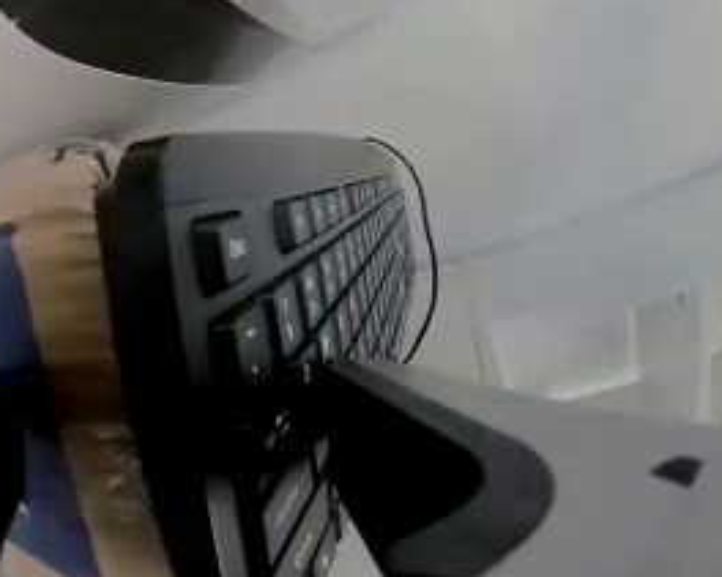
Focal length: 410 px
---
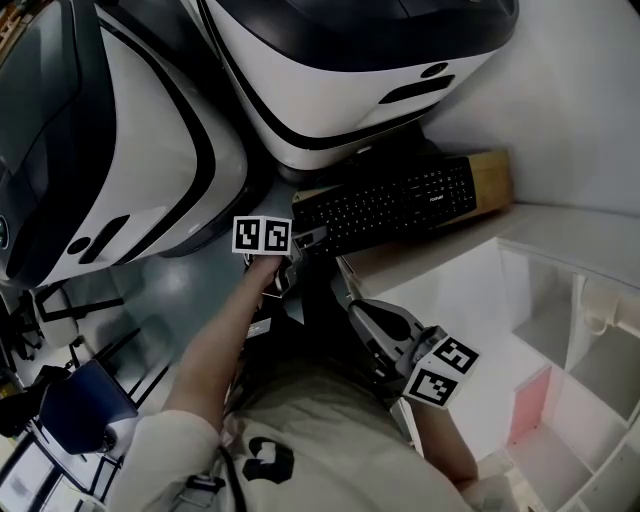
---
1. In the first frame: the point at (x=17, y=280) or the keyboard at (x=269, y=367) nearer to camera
the point at (x=17, y=280)
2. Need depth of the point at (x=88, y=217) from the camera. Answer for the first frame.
3.0 inches
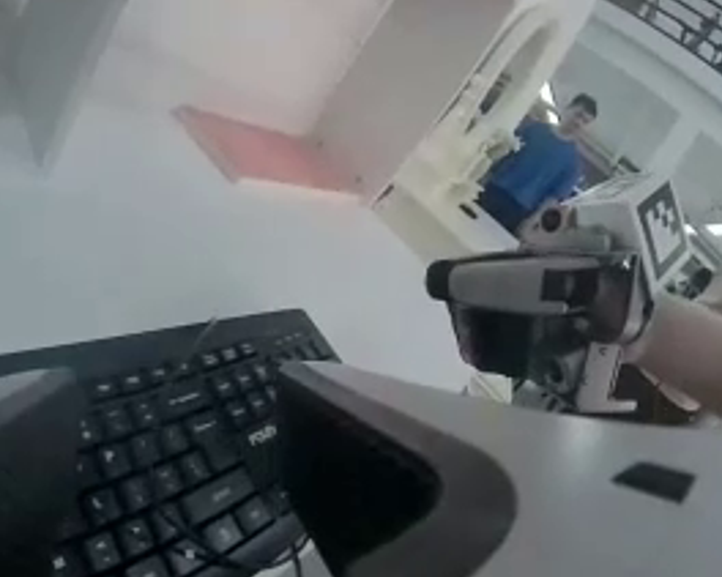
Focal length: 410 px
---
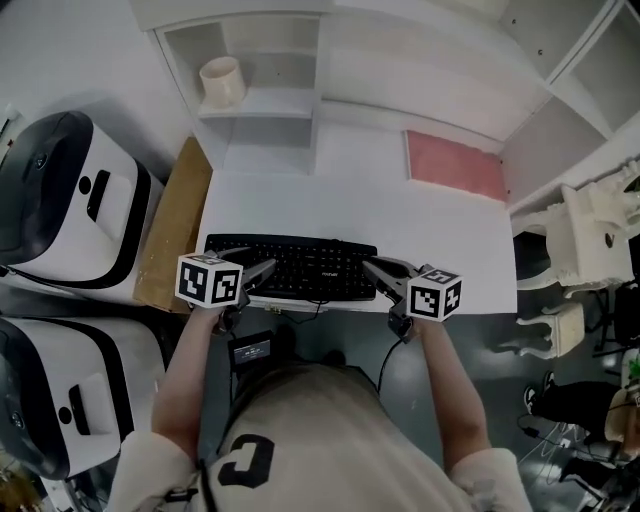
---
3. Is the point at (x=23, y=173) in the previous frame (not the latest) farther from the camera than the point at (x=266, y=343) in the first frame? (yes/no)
yes
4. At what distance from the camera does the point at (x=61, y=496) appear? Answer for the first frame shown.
3.9 inches
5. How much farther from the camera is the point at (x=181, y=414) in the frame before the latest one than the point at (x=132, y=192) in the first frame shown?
5.9 inches
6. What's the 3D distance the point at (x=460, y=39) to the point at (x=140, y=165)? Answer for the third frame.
23.9 inches
